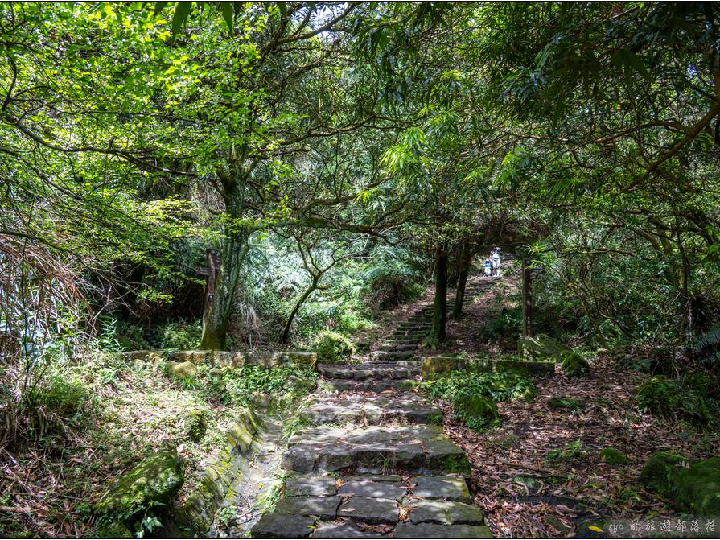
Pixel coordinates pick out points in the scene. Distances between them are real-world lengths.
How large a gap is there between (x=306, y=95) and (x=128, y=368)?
5194 millimetres

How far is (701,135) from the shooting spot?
466cm

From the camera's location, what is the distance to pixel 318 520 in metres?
3.05

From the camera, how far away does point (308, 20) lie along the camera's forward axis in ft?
20.9

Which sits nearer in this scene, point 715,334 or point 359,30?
point 359,30

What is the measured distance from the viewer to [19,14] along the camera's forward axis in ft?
9.39

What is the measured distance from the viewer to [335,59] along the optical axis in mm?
7050

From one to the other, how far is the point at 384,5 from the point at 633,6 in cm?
285

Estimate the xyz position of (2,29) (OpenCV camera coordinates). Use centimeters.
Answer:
(-234, -158, 278)

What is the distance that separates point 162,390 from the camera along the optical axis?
469 centimetres

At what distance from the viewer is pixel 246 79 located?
18.9ft

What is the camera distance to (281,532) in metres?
2.90

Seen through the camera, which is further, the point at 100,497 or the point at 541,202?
the point at 541,202

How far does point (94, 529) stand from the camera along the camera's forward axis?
2.57 meters

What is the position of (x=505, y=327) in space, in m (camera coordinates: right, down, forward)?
(3.93, 1.54, 11.49)

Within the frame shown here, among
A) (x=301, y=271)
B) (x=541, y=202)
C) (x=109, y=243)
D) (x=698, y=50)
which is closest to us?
(x=698, y=50)

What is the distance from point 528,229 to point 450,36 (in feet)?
14.9

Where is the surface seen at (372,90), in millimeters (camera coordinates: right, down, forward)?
(193, -2703, 6407)

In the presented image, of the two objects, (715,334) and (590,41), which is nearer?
(590,41)

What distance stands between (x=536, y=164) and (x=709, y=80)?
3392mm

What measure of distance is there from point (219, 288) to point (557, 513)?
564 cm

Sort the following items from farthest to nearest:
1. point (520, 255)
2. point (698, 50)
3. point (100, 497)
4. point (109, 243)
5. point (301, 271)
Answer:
point (301, 271) → point (520, 255) → point (109, 243) → point (698, 50) → point (100, 497)

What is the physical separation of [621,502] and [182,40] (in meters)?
6.76
